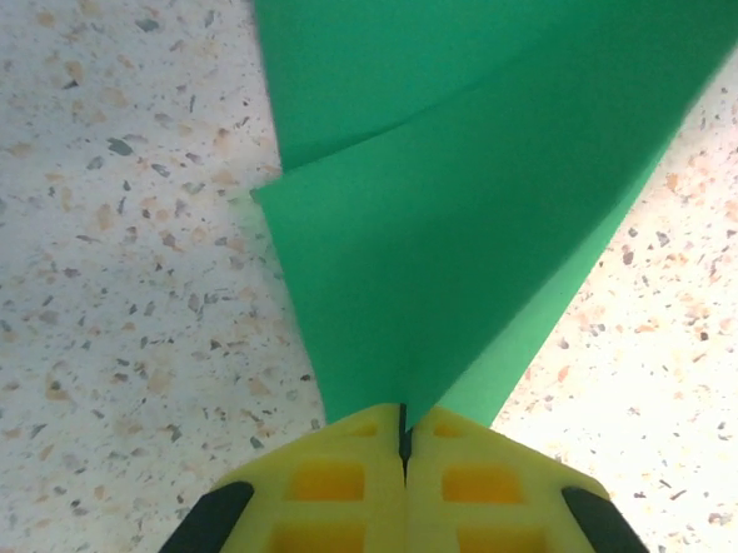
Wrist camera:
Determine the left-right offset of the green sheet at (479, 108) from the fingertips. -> Should be 1.6 cm right.
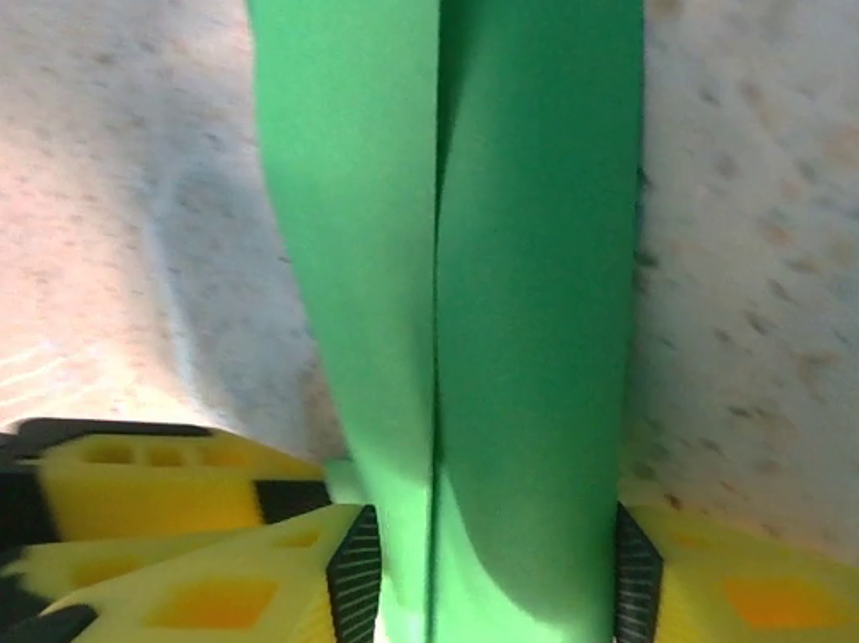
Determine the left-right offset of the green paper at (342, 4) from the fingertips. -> Should be 2.2 cm left.
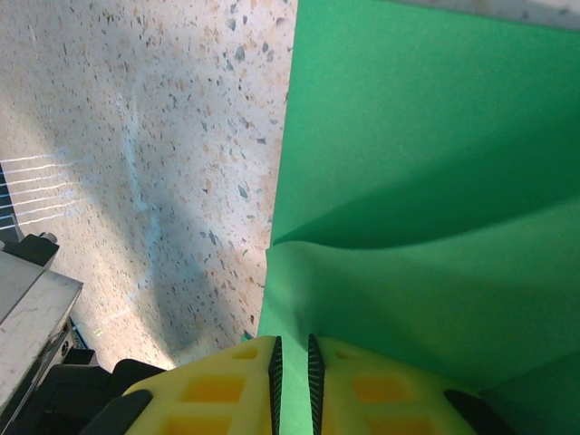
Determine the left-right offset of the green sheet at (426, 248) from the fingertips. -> Should be 2.2 cm right.
